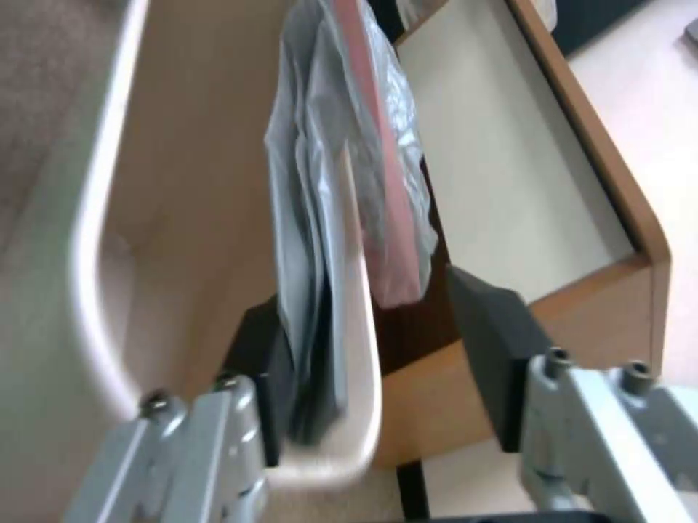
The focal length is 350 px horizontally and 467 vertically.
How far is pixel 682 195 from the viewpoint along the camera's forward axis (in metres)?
0.553

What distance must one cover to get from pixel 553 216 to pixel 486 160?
0.093m

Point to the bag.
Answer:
(320, 181)

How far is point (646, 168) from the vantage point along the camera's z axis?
593 mm

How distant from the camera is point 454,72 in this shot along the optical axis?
0.469m

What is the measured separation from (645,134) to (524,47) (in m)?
0.370

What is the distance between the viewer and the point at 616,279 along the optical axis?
11.49 inches

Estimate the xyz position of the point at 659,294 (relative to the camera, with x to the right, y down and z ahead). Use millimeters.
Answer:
(279, 22, 314)

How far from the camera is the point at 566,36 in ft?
2.295

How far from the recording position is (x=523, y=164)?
36.9cm

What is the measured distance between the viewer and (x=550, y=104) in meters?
0.367

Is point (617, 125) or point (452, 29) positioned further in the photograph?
point (617, 125)

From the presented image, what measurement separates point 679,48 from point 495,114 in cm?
48.0

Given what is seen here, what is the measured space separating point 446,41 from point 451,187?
18.1 cm

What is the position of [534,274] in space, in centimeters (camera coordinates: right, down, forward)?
(17.5, 0.9, 33.3)

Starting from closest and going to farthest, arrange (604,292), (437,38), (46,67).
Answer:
1. (604,292)
2. (46,67)
3. (437,38)

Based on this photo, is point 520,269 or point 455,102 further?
point 455,102

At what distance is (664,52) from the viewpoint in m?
0.624
